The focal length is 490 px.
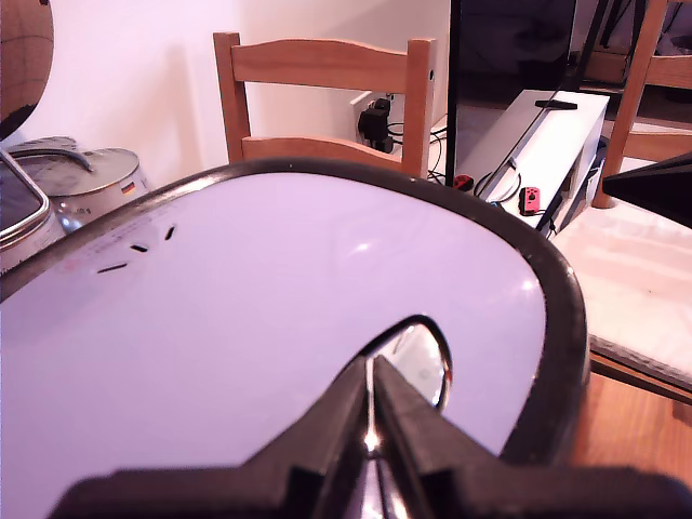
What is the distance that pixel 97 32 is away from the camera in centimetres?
61.8

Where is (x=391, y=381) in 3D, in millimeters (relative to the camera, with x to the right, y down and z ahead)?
(10, 28, 113)

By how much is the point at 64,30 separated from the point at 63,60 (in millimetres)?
33

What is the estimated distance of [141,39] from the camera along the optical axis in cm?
66.7

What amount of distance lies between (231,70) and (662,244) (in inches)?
27.72

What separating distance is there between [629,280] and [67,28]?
0.819 meters

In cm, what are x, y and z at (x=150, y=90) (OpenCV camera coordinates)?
(-28.5, -24.0, 70.4)

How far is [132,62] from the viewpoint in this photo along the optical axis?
66.8 centimetres

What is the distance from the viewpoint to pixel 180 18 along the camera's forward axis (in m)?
0.705

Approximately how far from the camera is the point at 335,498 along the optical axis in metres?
0.083

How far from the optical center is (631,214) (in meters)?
0.834

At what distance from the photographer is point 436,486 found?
0.209 feet

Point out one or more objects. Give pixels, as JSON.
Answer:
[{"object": "lid", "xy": [270, 357]}]

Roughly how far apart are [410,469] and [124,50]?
0.722 m

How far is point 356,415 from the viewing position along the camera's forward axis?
0.101 meters
